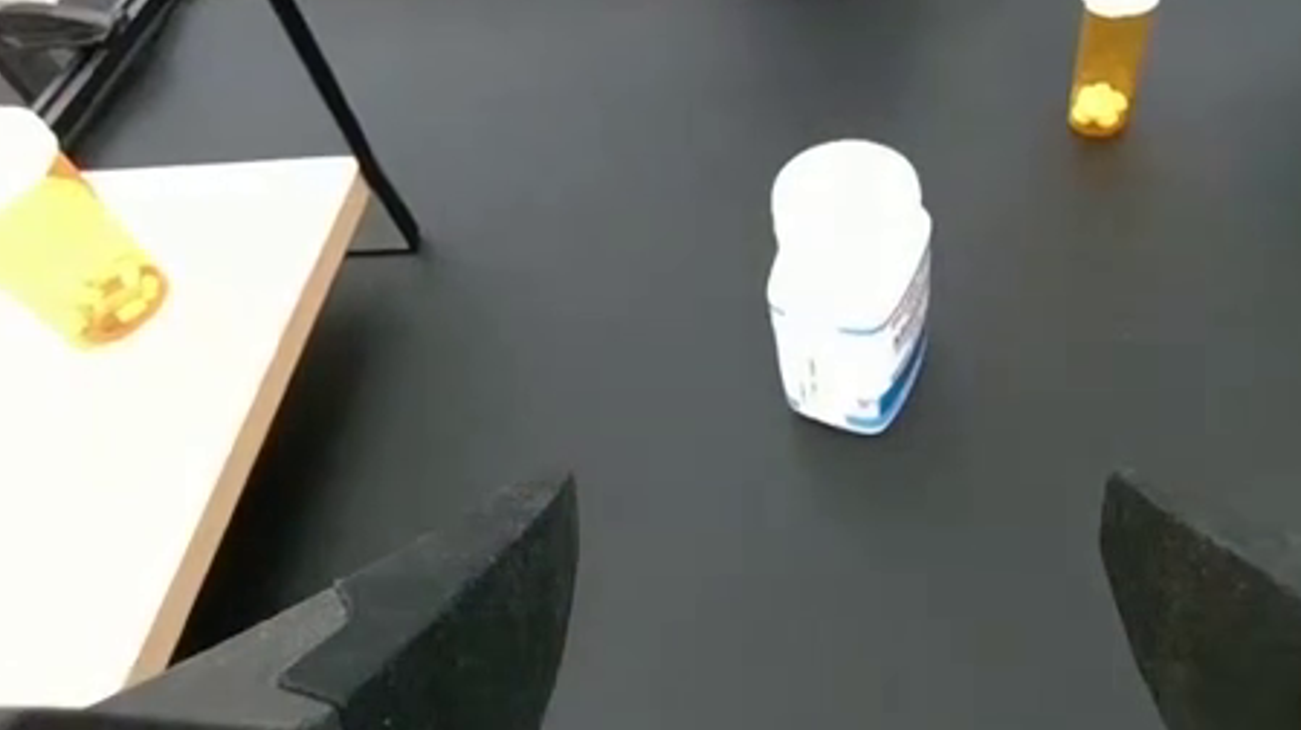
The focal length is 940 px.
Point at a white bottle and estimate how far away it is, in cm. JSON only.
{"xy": [850, 282], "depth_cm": 25.4}
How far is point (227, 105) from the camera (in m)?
0.46
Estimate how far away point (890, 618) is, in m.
0.27
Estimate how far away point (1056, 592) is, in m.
0.26
